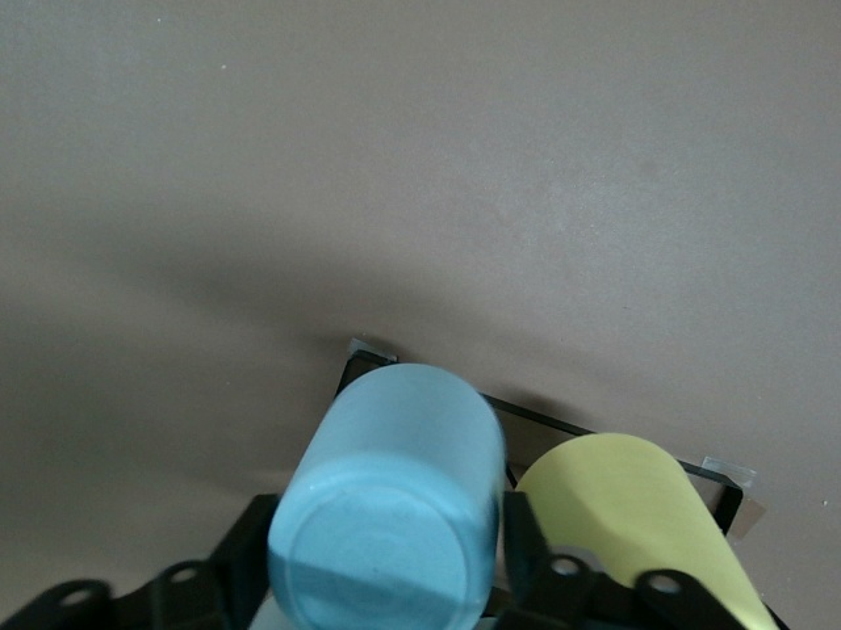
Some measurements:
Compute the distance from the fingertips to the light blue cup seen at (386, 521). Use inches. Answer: 1.6 inches.
